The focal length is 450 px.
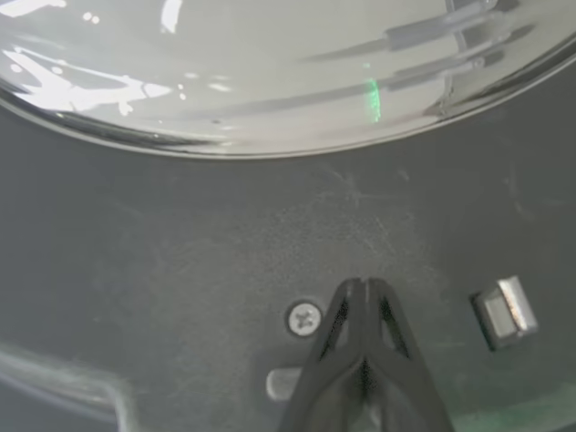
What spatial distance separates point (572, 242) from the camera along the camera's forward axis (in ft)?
0.392

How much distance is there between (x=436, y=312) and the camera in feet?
0.382

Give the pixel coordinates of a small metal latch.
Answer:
[504,311]

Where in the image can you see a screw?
[304,319]

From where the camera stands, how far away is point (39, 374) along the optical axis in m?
0.127

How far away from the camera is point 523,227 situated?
12.5 cm

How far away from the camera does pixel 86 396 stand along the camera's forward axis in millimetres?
123
